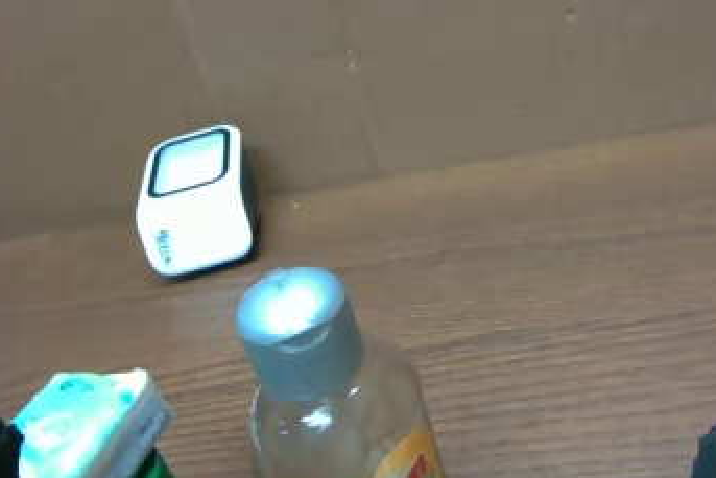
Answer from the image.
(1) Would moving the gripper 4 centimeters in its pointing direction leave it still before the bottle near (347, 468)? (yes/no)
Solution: Yes.
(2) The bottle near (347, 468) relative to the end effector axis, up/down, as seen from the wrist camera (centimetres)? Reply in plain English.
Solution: The up/down offset of the bottle near (347, 468) from the tool axis, in the tool frame, is 7.2 centimeters down.
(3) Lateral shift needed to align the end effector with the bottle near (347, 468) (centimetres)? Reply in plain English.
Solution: The side-to-side move that centers the gripper on the bottle near (347, 468) is 0.7 centimeters left.
